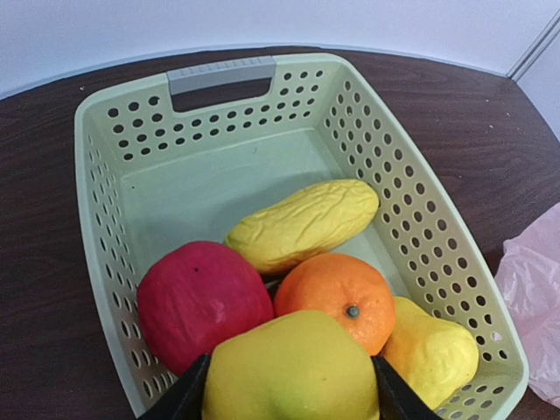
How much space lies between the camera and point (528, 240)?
0.752ft

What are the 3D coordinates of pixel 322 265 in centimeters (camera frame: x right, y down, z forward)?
(1.9, 2.6, 16.0)

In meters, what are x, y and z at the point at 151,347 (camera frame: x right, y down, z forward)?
(-0.070, 0.066, 0.131)

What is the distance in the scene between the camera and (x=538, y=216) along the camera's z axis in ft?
1.070

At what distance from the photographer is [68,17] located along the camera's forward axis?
0.216 meters

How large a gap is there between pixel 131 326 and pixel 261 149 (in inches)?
7.22

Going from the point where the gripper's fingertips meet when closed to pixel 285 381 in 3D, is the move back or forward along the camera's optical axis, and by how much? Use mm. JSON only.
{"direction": "back", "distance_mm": 27}

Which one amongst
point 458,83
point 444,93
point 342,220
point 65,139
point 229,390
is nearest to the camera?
point 229,390

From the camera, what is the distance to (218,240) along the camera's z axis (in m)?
0.214

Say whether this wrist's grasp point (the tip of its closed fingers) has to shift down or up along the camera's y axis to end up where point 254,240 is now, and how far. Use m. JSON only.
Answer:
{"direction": "up", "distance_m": 0.040}

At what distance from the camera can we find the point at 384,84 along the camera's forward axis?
358 millimetres

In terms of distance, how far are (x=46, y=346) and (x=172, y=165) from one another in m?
0.178

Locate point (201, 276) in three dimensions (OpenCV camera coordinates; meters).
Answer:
(-0.041, 0.027, 0.135)

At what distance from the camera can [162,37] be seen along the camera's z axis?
0.975 ft

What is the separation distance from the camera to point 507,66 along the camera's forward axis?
54.0 centimetres

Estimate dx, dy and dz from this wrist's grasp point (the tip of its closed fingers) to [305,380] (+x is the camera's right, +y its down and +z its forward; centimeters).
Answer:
(0.4, -1.3, -2.7)

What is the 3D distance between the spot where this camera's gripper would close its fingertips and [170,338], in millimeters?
64

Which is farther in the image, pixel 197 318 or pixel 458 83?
pixel 458 83

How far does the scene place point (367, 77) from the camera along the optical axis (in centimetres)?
35.7

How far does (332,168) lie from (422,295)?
13.5 centimetres

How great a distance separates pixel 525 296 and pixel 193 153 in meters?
0.316

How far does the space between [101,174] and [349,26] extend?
39.5 cm

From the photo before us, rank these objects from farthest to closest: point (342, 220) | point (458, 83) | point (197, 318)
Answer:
point (458, 83), point (342, 220), point (197, 318)

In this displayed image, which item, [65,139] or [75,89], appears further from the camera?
[75,89]

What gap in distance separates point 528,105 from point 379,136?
24.48 inches

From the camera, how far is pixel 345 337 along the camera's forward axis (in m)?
0.081
